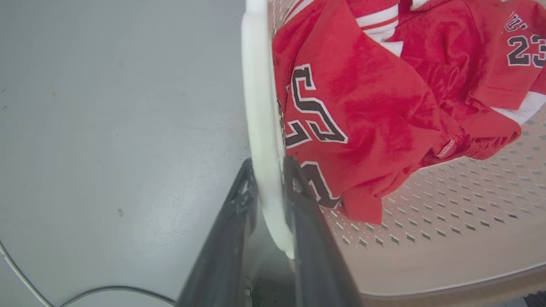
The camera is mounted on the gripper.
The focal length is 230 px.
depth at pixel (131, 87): 11.0 inches
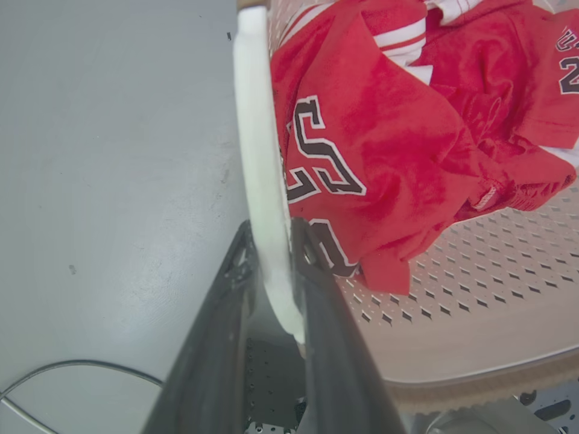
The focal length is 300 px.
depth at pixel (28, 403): 16.3 inches
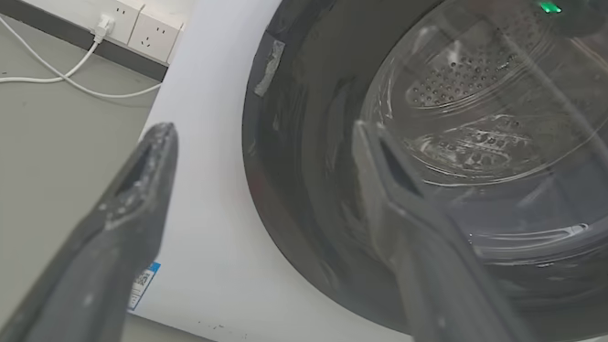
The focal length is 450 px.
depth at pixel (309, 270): 18.3 inches
